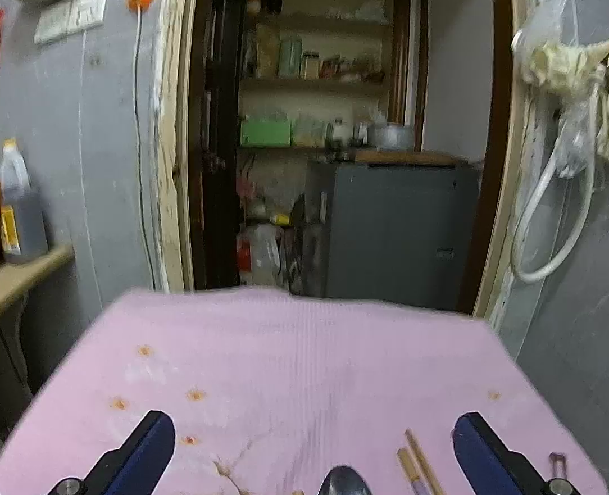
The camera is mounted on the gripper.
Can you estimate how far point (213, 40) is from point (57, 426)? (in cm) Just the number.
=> 145.3
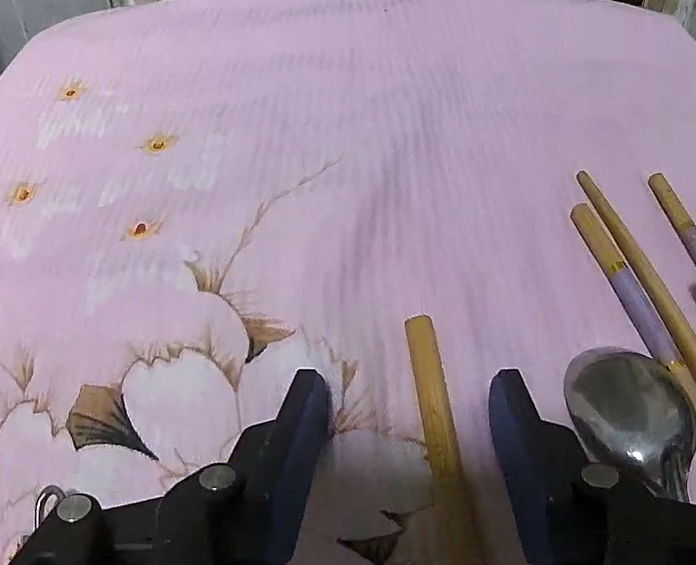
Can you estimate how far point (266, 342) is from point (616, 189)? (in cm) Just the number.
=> 13.7
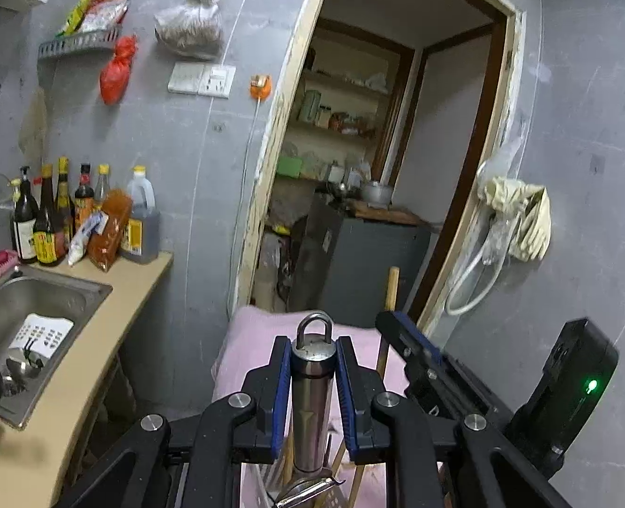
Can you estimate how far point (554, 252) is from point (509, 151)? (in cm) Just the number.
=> 36.2
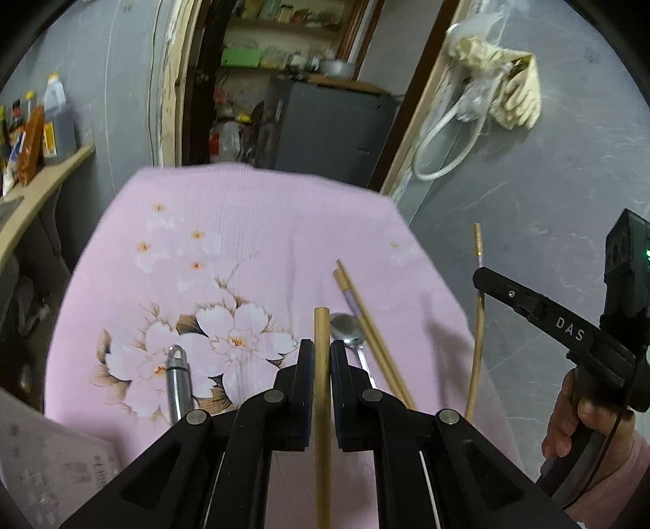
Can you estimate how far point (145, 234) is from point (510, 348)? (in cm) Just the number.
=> 78.8
